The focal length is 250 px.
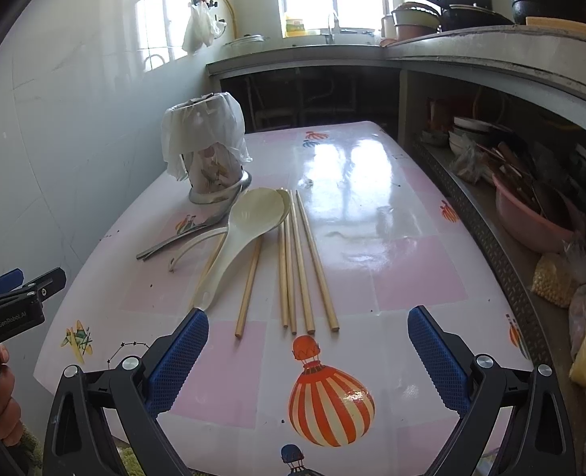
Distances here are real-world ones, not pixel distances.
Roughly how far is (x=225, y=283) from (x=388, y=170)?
0.34 m

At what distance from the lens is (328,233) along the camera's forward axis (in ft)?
0.97

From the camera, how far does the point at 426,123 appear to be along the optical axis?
0.90m

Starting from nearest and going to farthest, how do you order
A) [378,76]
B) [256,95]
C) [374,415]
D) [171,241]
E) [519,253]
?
[374,415] → [171,241] → [519,253] → [378,76] → [256,95]

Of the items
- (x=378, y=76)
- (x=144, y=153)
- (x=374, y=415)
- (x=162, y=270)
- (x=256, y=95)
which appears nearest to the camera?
(x=374, y=415)

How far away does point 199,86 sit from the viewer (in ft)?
3.40

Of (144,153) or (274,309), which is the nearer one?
(274,309)

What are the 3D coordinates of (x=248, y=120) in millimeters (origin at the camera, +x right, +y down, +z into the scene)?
(-327, -843, 1607)

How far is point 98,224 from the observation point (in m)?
0.56

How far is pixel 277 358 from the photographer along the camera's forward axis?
181 mm

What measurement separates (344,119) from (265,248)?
1.46 metres

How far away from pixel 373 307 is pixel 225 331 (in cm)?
13.5

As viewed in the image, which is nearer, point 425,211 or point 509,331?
point 509,331

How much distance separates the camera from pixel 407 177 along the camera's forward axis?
15.04 inches

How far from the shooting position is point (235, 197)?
389mm

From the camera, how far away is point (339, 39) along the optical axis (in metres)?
1.25

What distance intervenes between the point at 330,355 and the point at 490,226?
493mm

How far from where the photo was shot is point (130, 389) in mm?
50

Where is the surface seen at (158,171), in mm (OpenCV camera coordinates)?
(-530, -262, 837)

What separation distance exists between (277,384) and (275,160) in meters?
0.43

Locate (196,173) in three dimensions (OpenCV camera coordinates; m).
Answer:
(-0.158, -0.106, 0.370)

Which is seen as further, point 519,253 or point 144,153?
point 144,153

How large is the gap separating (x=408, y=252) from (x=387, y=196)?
0.12 metres
